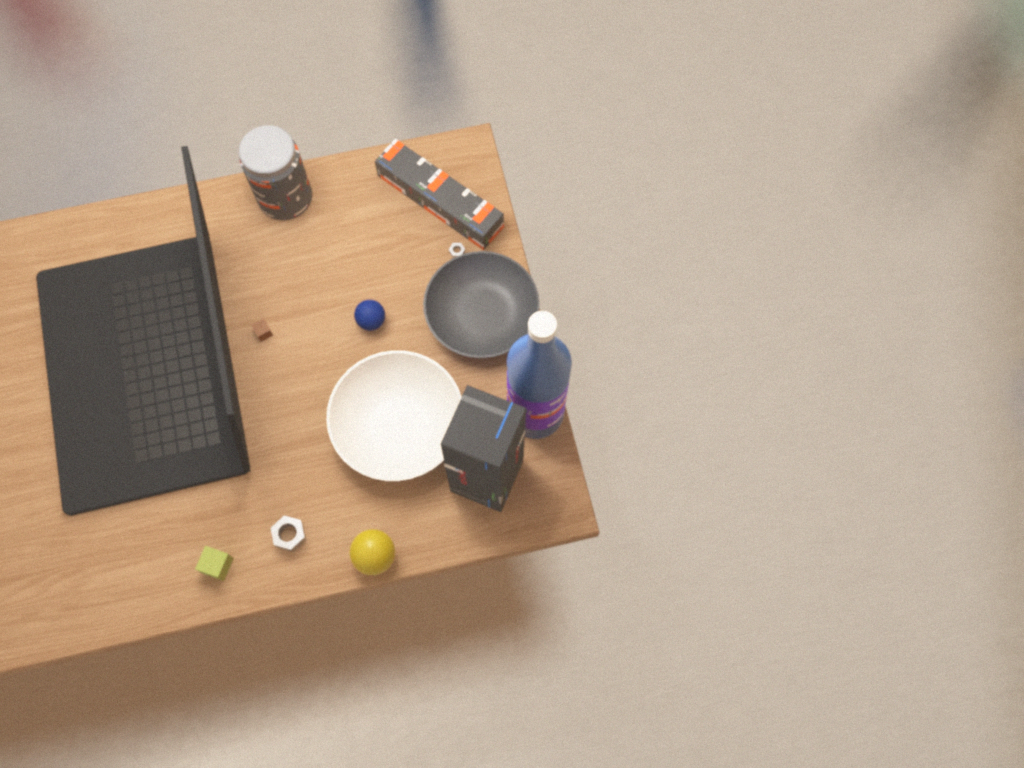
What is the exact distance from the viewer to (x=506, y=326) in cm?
146.1

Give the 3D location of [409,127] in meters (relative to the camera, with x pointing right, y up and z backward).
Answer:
(-0.226, 0.566, -2.350)

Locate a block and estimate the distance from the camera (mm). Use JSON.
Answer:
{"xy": [214, 563], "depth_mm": 1323}

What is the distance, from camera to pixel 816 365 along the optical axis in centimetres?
216.4

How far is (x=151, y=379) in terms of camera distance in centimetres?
142.4

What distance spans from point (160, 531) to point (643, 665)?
0.972 m

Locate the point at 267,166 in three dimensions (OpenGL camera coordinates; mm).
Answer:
(-321, 286, -1399)

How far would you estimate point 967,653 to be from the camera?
1.973 metres

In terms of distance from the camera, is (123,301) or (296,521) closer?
(296,521)

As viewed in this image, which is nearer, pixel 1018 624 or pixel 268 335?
pixel 268 335

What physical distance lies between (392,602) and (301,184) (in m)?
0.872

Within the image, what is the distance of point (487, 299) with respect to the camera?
4.839ft

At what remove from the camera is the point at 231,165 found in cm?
231.6

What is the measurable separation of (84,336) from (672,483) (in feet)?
3.695

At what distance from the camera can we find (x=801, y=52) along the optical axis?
7.941 feet

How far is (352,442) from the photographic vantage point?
138.9 cm

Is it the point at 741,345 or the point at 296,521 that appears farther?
the point at 741,345

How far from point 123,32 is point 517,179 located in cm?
97.7
